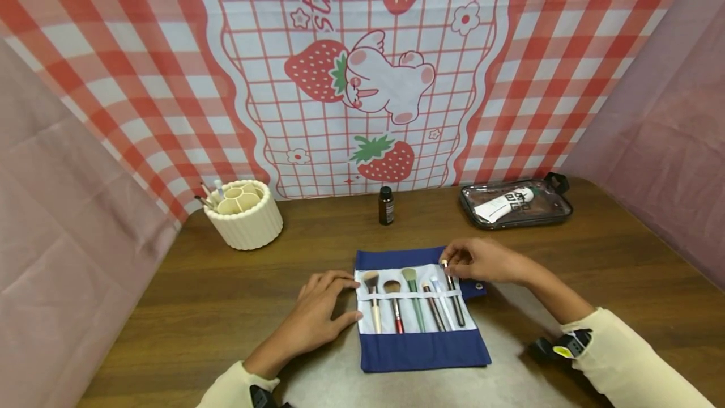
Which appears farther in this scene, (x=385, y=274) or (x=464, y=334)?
(x=385, y=274)

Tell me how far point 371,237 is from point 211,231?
359 mm

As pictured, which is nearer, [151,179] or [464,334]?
[464,334]

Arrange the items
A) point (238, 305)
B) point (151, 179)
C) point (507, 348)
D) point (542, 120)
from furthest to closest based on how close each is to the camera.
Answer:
point (542, 120) > point (151, 179) > point (238, 305) > point (507, 348)

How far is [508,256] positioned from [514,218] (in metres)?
0.22

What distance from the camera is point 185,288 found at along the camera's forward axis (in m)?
0.50

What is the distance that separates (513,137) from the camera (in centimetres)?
62.4

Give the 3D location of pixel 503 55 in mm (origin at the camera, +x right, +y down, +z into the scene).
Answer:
(247, -288, 479)

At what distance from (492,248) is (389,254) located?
18.8 centimetres

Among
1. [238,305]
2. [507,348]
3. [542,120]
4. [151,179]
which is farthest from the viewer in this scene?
[542,120]

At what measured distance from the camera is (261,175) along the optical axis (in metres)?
0.62

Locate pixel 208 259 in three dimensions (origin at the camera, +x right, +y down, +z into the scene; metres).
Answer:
(-0.310, 0.125, 0.553)

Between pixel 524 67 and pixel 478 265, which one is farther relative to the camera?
pixel 524 67

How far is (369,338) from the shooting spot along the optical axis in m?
0.42

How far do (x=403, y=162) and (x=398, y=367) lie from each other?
0.43m

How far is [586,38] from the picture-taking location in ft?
1.57

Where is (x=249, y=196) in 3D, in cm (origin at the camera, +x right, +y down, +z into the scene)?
(-21.6, -1.5, 52.4)

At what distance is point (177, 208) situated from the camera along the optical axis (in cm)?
60.9

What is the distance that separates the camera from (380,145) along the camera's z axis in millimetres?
570

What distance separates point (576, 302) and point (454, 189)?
406mm

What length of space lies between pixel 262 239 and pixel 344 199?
0.24 metres

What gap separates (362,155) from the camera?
58.9 centimetres

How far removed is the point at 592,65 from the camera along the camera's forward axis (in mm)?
510
